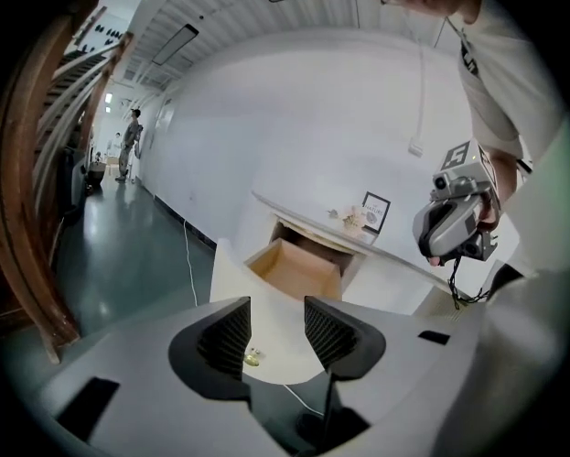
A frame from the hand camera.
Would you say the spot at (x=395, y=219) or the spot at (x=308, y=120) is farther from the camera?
The spot at (x=308, y=120).

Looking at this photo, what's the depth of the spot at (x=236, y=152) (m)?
Approx. 1.073 metres.

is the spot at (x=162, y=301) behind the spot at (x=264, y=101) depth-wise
No.

